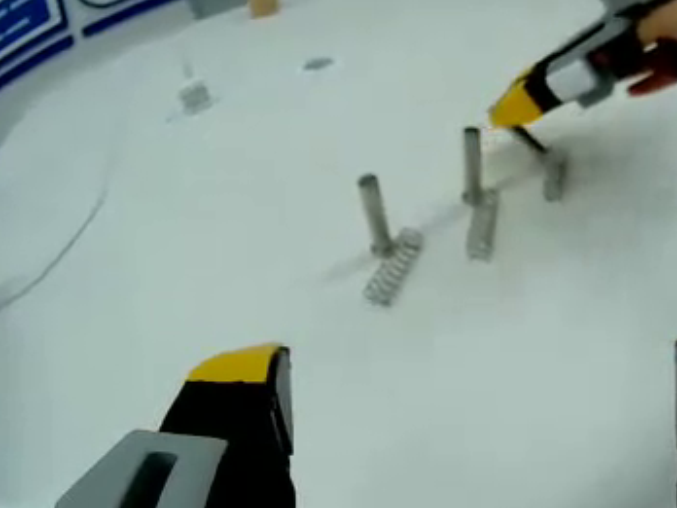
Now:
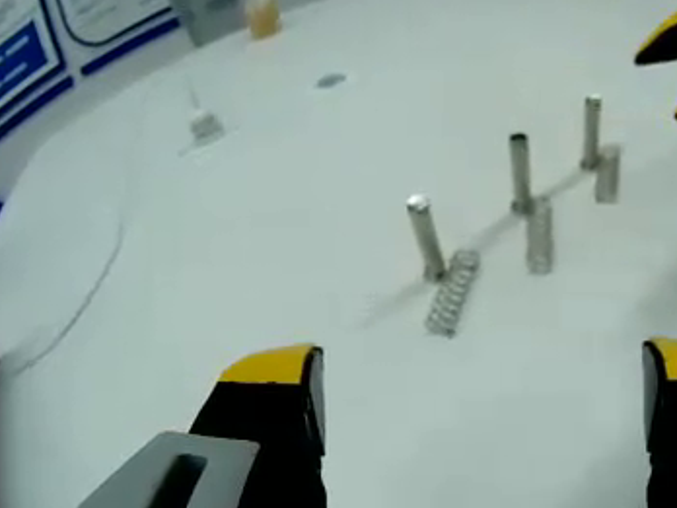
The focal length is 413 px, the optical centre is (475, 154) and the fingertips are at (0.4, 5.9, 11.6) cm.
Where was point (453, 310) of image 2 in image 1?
[392, 284]
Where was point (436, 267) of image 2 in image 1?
[383, 243]
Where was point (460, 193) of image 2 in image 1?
[414, 174]
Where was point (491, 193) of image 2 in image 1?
[445, 180]
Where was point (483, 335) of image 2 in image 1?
[421, 311]
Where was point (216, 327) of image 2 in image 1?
[181, 286]
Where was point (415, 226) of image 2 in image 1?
[364, 202]
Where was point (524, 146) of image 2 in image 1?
[477, 140]
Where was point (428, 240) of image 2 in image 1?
[377, 216]
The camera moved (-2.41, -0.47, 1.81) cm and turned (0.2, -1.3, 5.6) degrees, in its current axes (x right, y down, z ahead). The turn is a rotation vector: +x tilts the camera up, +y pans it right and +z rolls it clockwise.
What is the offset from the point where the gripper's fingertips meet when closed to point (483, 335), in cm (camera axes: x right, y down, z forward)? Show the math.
In image 1: (421, 311)
Lens distortion: too large to triangulate
Depth by eye ~ 20.3 cm
Right of the camera ~ 0.4 cm
Down from the camera ~ 9.6 cm
From the fingertips = (right, down, depth) - fingertips = (0.4, 9.6, 20.3) - (0.4, 5.9, 11.6) = (0.0, 3.7, 8.7) cm
Would closing now pinch that exact spot? no
